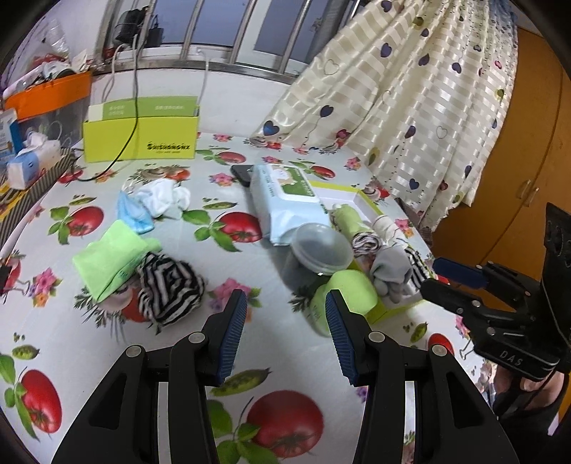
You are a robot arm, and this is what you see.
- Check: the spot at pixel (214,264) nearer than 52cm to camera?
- Yes.
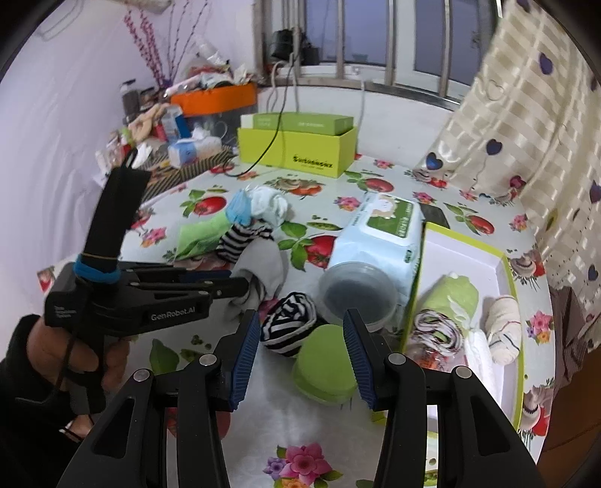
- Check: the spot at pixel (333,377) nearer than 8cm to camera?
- No.
